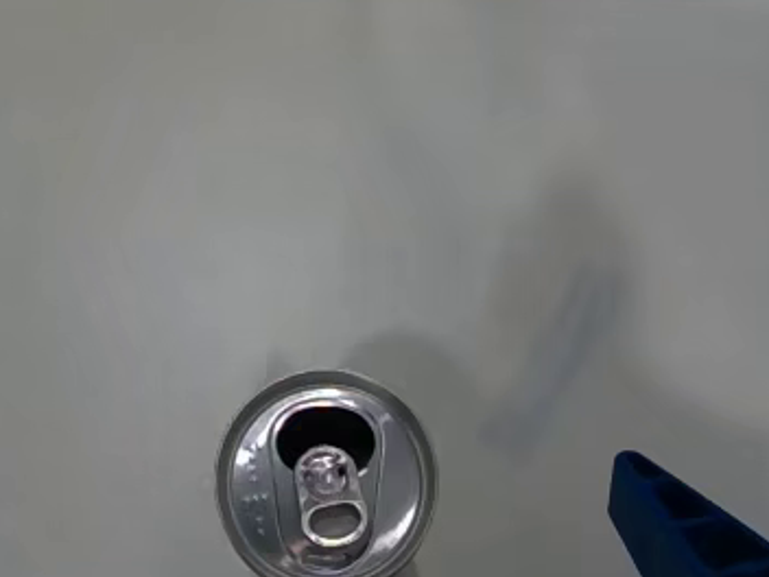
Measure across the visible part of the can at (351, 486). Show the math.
Actual span: about 5.2 cm
Edge pixels: (217, 486), (435, 486)
Span in the image = 435 - 217 = 218 px
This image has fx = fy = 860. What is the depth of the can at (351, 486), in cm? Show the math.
Depth = focal length * actual span / span in the image = 860 * 5.2 / 218 = 20.5 cm
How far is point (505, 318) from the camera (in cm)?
32.4
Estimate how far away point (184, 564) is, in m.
0.290
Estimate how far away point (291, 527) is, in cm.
19.7
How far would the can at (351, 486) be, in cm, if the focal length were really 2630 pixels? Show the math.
Depth = focal length * actual span / span in the image = 2630 * 5.2 / 218 = 62.7 cm
